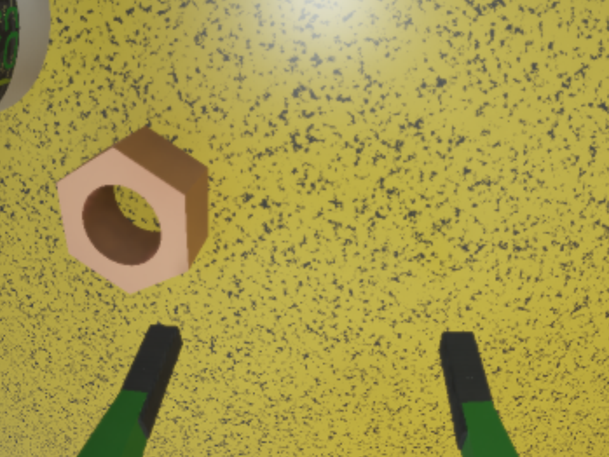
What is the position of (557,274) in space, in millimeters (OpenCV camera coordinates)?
(82, 15, 134)

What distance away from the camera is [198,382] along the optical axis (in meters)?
0.17

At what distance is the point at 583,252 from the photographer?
0.424 ft

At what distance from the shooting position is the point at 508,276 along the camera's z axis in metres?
0.14

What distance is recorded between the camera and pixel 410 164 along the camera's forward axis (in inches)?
4.86

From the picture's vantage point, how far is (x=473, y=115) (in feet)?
0.38

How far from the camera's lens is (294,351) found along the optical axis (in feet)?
0.52

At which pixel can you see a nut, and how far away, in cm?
(119,236), 13.3 cm

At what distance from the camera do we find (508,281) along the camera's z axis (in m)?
0.14

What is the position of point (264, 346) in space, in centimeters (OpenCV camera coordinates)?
(-1.4, 4.1, 16.0)

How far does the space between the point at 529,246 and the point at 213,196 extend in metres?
0.10

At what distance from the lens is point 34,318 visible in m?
0.17
